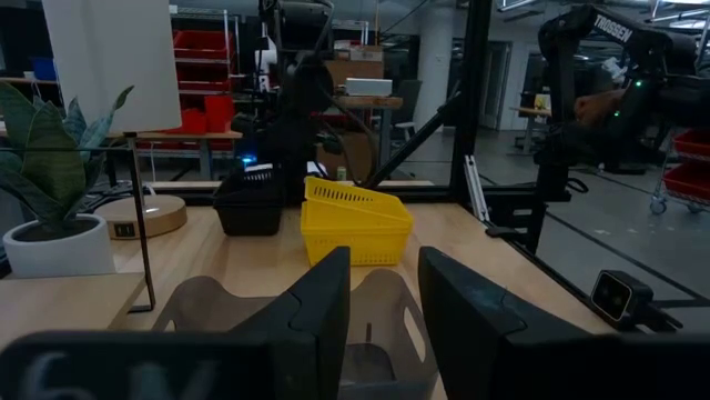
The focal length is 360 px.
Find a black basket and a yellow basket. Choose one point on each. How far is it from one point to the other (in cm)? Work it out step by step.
Black basket: pixel (250, 192), depth: about 59.0 cm
Yellow basket: pixel (358, 218), depth: about 49.8 cm
Gap in the image plane: about 18.2 cm
Depth gap = 59.0 - 49.8 = 9.2 cm
Total distance = sqrt(gap in the image plane^2 + depth gap^2) = sqrt(18.2^2 + 9.2^2) = 20.4 cm
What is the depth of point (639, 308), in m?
0.379
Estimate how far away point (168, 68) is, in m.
0.552
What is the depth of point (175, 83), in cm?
57.1
